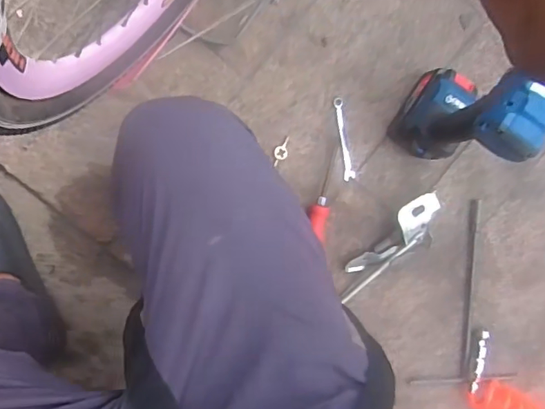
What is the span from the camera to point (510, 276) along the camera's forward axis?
2.541 ft

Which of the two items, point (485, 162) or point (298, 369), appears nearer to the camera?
point (298, 369)

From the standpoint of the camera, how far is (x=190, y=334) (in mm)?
407

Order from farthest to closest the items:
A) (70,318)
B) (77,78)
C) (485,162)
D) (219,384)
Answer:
(485,162) → (70,318) → (77,78) → (219,384)

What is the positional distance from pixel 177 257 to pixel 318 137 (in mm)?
345

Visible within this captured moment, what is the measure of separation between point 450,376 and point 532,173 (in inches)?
12.43

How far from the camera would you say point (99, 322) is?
0.679 metres

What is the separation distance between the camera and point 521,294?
78.5cm

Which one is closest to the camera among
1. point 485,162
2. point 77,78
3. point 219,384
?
point 219,384

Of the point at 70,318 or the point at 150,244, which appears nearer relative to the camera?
the point at 150,244

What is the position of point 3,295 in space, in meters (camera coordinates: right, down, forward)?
(-0.282, 0.095, 0.530)

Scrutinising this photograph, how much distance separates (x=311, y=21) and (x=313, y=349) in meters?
0.445

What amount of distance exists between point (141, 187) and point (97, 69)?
13.6 cm

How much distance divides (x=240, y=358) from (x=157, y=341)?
67 mm

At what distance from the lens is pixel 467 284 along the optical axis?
76.2 cm

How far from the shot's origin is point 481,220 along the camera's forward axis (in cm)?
75.4

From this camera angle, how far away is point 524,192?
2.468ft

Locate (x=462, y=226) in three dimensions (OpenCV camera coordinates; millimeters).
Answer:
(268, 31, 747)

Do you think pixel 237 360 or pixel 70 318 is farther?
pixel 70 318

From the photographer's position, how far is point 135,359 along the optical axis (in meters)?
0.415

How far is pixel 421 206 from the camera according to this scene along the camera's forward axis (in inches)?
27.98

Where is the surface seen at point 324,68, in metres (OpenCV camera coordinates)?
(0.069, -0.183, 0.700)

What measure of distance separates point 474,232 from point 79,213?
1.796 ft
